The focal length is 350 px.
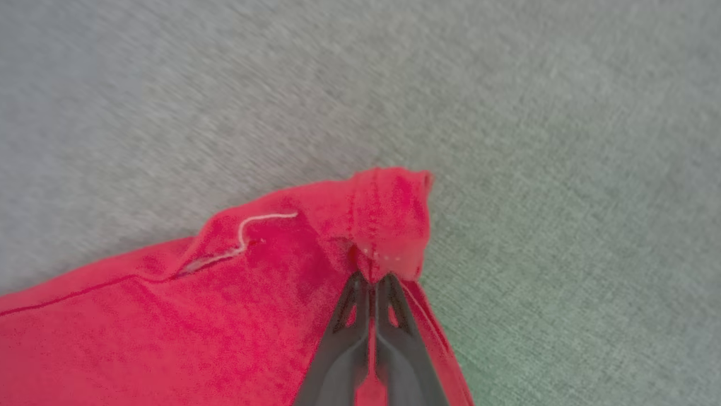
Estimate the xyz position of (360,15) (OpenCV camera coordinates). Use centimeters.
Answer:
(0.0, -5.8, 11.6)

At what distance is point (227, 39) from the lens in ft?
0.394

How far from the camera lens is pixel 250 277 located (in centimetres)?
11.0

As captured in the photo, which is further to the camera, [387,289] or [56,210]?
[56,210]

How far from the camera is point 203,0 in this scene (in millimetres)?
122

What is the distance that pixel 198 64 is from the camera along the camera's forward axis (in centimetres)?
12.1

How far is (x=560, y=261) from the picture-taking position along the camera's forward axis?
10.5 centimetres

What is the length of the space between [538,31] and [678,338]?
105mm

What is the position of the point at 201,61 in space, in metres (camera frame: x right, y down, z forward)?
(-0.052, -0.046, 0.121)

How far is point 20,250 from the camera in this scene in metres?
0.132

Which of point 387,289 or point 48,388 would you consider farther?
point 48,388

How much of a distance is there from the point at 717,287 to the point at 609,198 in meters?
0.045

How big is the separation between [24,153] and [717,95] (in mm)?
236

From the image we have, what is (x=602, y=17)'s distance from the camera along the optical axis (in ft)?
0.362

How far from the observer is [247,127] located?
11.8 centimetres

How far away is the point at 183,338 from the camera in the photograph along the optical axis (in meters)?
0.112

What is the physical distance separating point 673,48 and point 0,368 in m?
0.260

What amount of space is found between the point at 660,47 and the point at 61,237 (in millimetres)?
212

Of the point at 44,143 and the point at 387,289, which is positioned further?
the point at 44,143

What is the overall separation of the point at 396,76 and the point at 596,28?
0.063m

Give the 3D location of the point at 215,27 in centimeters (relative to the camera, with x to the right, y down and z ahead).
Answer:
(-4.7, -5.6, 12.1)
